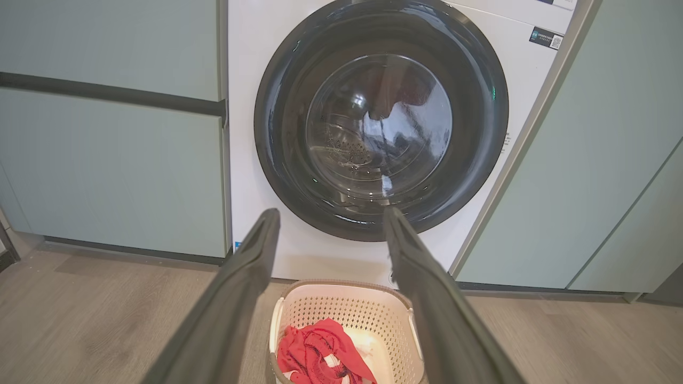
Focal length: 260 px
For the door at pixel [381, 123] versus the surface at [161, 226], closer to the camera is the door at pixel [381, 123].
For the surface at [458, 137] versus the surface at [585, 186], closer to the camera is the surface at [458, 137].
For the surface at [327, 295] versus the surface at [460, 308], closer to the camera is the surface at [460, 308].
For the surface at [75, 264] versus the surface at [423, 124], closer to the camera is the surface at [423, 124].
